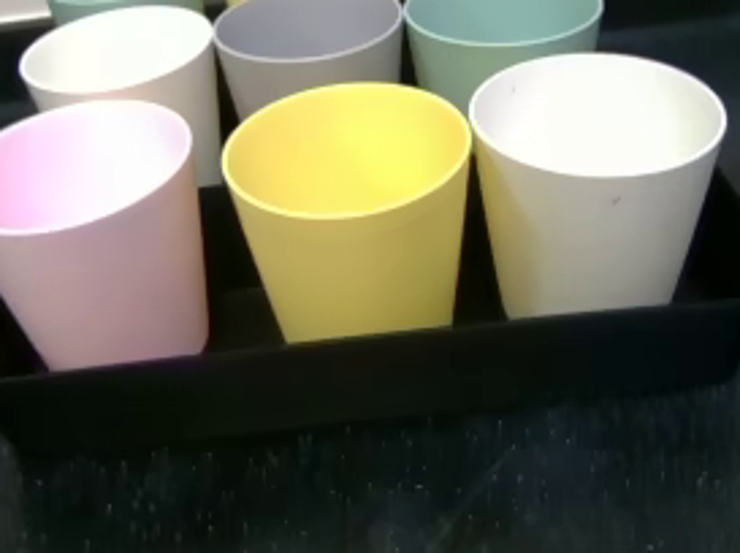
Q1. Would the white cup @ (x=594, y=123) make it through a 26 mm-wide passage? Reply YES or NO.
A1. NO

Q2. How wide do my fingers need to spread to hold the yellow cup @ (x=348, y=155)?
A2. 65 mm

